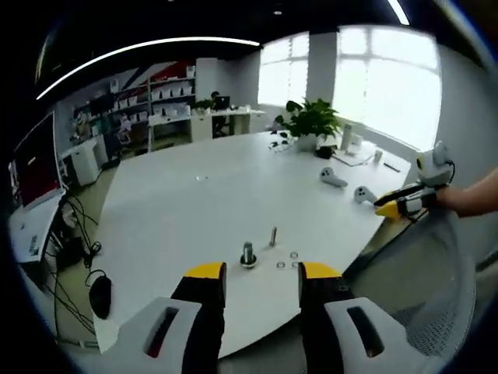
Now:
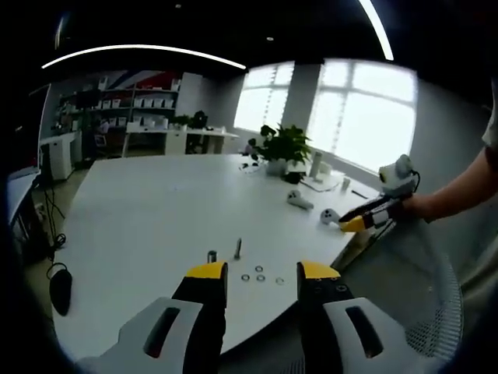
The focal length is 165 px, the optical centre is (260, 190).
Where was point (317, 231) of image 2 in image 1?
[351, 211]
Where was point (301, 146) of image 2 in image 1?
[330, 120]
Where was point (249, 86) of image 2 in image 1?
[267, 61]
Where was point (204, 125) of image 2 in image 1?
[227, 105]
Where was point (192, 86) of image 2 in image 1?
[208, 69]
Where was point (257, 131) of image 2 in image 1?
[283, 105]
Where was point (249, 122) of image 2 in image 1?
[273, 97]
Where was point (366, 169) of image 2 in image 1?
[397, 139]
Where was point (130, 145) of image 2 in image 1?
[155, 136]
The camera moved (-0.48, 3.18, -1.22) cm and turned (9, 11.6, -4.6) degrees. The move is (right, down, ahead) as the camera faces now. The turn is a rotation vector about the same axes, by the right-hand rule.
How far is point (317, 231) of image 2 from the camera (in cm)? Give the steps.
Same point in image 1: (351, 211)
Lens distortion: too large to triangulate
Depth ≈ 56.3 cm
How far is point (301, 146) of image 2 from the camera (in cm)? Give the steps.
Same point in image 1: (330, 120)
Lens distortion: too large to triangulate
Depth ≈ 106.9 cm
